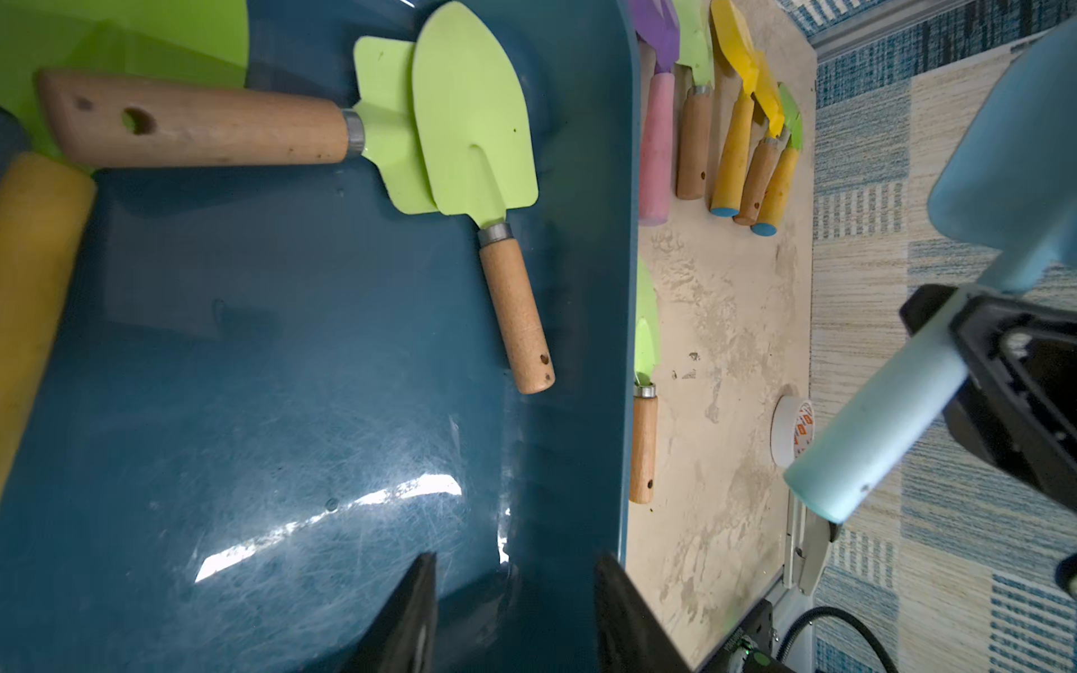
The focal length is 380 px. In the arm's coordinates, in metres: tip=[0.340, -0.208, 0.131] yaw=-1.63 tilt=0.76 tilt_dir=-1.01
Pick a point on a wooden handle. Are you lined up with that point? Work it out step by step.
Wooden handle: pixel (121, 122)
Where the gripper would land if lowered straight down: (382, 427)
Gap right in the picture ≈ -0.078 m
Gap up in the picture ≈ 0.104 m
Picture right, in the arm's axes = (cos(yaw), sin(yaw)) = (cos(-1.63), sin(-1.63)) = (-0.059, -0.998)
Picture up, in the arm's axes = (-sin(yaw), cos(yaw)) = (0.998, -0.059)
Move = gap right * picture right + gap up * picture up = -0.078 * (-0.059, -0.998) + 0.104 * (0.998, -0.059) = (0.108, 0.072) m
Goal = tip + move = (0.340, -0.208) + (0.108, 0.072) = (0.448, -0.136) m
Length of the move = sqrt(0.108^2 + 0.072^2) = 0.130 m
Lined up (within 0.02 m)? 0.130 >= 0.02, so no
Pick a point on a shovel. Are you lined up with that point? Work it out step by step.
Shovel: pixel (465, 85)
Where the gripper would land if lowered straight down: (382, 427)
Gap right in the picture ≈ 0.039 m
Gap up in the picture ≈ 0.157 m
Picture right, in the arm's axes = (cos(yaw), sin(yaw)) = (cos(-1.63), sin(-1.63)) = (-0.059, -0.998)
Picture up, in the arm's axes = (-sin(yaw), cos(yaw)) = (0.998, -0.059)
Move = gap right * picture right + gap up * picture up = 0.039 * (-0.059, -0.998) + 0.157 * (0.998, -0.059) = (0.154, -0.048) m
Goal = tip + move = (0.340, -0.208) + (0.154, -0.048) = (0.494, -0.256) m
Length of the move = sqrt(0.154^2 + (-0.048)^2) = 0.161 m
Lined up (within 0.02 m)? 0.161 >= 0.02, so no
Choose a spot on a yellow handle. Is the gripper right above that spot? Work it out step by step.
Yellow handle: pixel (735, 152)
Where the gripper would land if lowered straight down: (382, 427)
Gap right in the picture ≈ 0.338 m
Gap up in the picture ≈ 0.193 m
Picture right, in the arm's axes = (cos(yaw), sin(yaw)) = (cos(-1.63), sin(-1.63)) = (-0.059, -0.998)
Picture up, in the arm's axes = (-sin(yaw), cos(yaw)) = (0.998, -0.059)
Move = gap right * picture right + gap up * picture up = 0.338 * (-0.059, -0.998) + 0.193 * (0.998, -0.059) = (0.173, -0.349) m
Goal = tip + move = (0.340, -0.208) + (0.173, -0.349) = (0.513, -0.557) m
Length of the move = sqrt(0.173^2 + (-0.349)^2) = 0.390 m
Lined up (within 0.02 m)? 0.390 >= 0.02, so no
